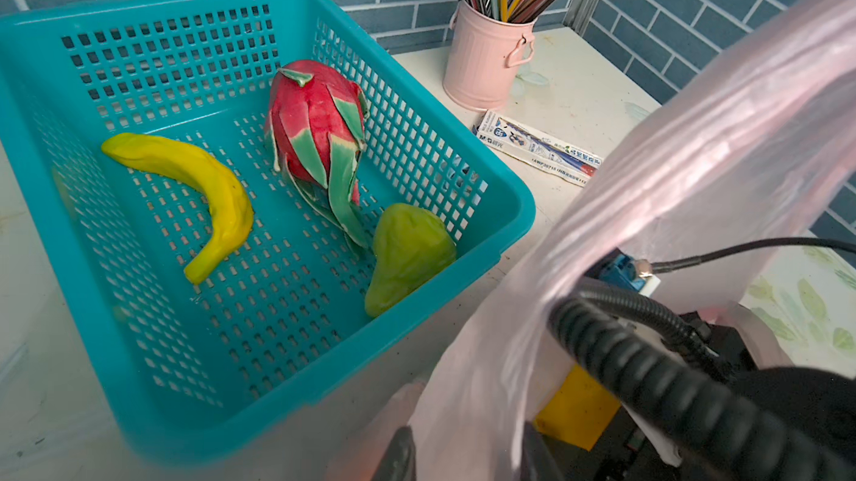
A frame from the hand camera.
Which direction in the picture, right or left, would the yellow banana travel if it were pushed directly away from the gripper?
left

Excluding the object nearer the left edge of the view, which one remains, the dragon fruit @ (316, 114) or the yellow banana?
the dragon fruit

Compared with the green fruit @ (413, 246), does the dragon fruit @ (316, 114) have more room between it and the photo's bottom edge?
yes

